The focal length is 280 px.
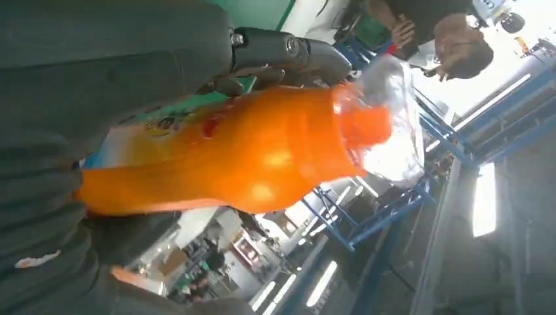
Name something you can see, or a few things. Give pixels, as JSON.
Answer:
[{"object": "orange bottle", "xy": [249, 150]}]

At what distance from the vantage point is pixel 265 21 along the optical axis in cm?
72.0
